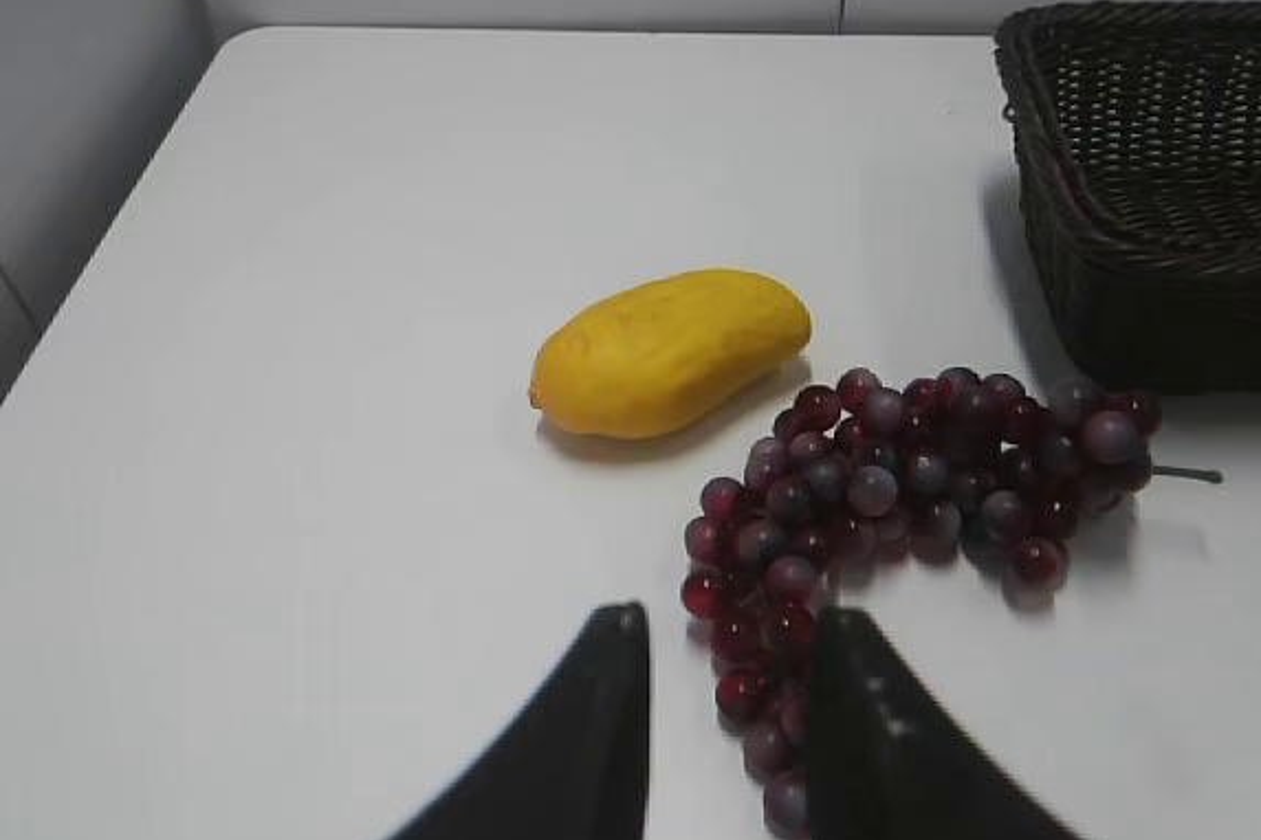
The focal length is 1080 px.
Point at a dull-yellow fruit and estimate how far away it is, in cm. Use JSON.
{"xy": [667, 352], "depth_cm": 42.0}
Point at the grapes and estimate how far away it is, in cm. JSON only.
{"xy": [903, 509], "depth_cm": 40.1}
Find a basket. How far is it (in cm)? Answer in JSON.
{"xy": [1211, 190], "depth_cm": 58.5}
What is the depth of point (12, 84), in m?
0.50
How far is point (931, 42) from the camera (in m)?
0.71
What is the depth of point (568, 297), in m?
0.51
